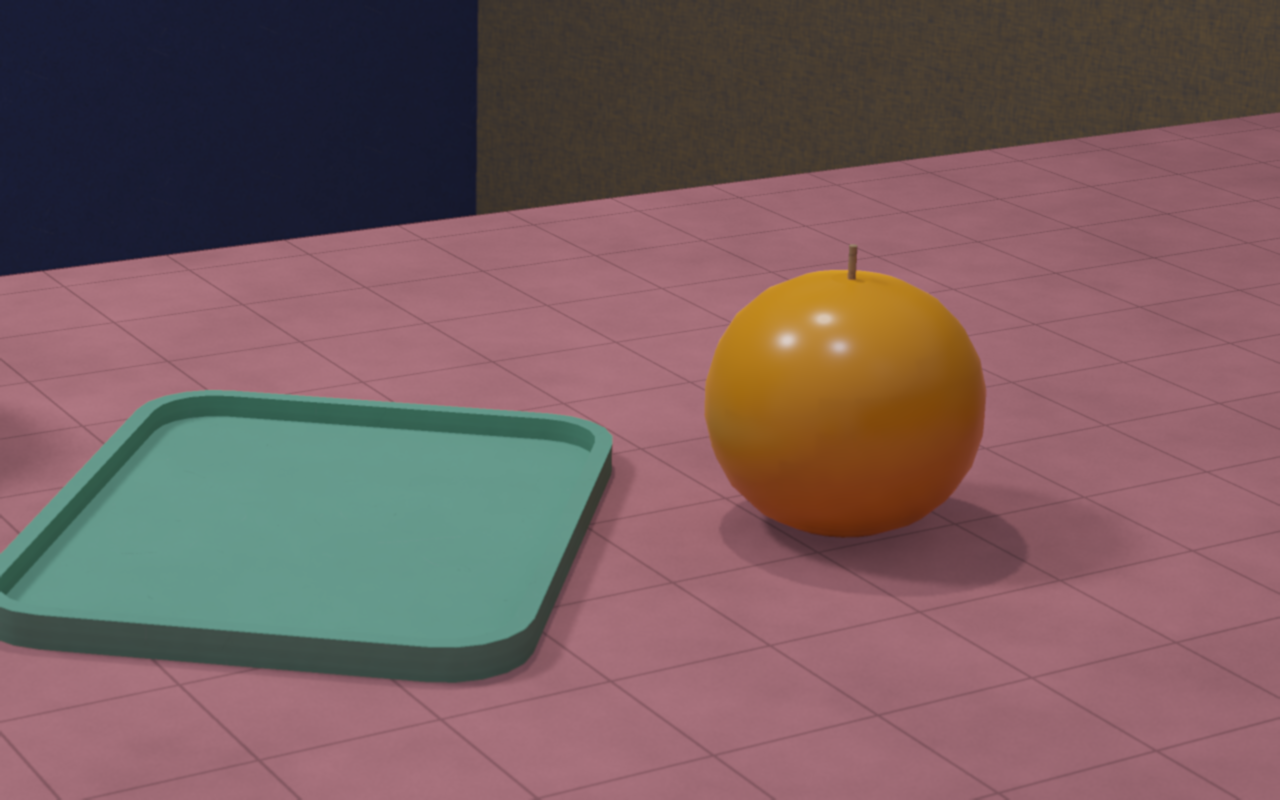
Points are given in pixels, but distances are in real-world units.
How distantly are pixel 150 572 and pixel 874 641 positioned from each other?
8.07 inches

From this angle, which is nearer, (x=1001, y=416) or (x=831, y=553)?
(x=831, y=553)

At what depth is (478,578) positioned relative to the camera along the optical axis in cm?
82.5

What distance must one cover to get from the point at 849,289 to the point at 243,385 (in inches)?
9.58

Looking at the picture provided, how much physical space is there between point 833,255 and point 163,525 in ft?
1.270

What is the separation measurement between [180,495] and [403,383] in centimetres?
13.4

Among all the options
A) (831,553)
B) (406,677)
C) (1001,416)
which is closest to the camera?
(406,677)

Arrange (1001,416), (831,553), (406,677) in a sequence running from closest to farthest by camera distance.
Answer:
(406,677) < (831,553) < (1001,416)

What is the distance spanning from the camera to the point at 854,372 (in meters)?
0.828

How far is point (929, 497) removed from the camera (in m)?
0.848

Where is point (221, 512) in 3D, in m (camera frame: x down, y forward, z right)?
(0.034, 0.868, -0.125)

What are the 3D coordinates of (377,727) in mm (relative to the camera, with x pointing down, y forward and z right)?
(83, 737, -67)

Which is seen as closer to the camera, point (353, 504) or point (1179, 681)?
point (1179, 681)

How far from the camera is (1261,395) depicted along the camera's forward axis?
100.9 cm

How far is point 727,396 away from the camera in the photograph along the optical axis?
2.779ft

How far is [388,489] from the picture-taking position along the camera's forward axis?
0.890m

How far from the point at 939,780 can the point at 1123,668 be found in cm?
9.1

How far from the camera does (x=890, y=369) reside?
830mm

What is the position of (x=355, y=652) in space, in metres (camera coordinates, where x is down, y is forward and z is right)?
(0.066, 0.764, -0.075)

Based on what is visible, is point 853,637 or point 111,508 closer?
point 853,637

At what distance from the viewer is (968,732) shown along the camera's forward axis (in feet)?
2.441

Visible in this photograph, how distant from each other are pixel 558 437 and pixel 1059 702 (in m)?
0.230

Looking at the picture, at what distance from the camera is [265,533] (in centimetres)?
85.3
